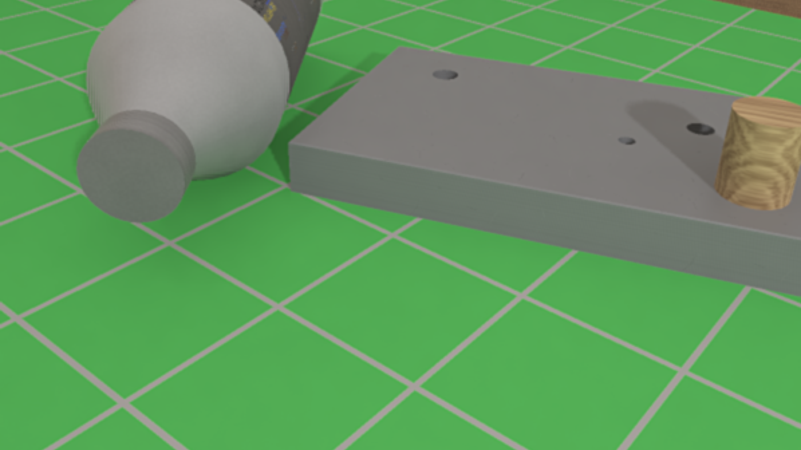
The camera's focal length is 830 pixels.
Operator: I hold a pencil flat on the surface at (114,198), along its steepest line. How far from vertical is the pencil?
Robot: 0 degrees
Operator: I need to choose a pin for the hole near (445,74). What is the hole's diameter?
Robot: 1 cm
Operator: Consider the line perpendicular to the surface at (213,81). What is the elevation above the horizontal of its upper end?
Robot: 36 degrees
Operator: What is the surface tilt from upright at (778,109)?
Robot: 90 degrees
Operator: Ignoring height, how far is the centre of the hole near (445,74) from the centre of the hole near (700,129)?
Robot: 10 cm
